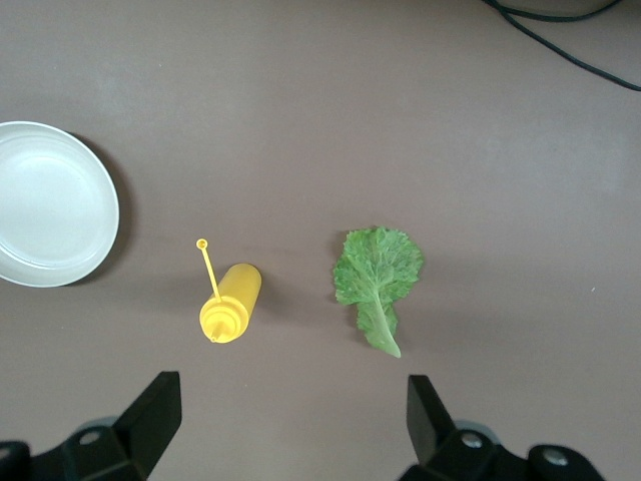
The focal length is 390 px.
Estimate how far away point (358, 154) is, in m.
0.494
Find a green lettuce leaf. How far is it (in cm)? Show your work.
Position in the image: (379, 265)
Edges: (362, 330), (387, 229)
Span in the image = √((387 - 362)² + (330 - 229)²) = 104 px
Real span ≈ 13.8 cm
Depth = focal length · real span / span in the image = 390 · 13.8 / 104 = 51.8 cm
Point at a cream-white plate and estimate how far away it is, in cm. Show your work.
Position in the image: (58, 199)
Edges: (59, 129), (59, 285)
Span in the image = 285 - 129 = 156 px
Real span ≈ 19.1 cm
Depth = focal length · real span / span in the image = 390 · 19.1 / 156 = 47.8 cm
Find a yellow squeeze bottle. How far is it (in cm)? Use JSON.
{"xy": [225, 313], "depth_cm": 36.6}
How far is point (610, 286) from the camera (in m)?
0.546
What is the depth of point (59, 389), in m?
0.532
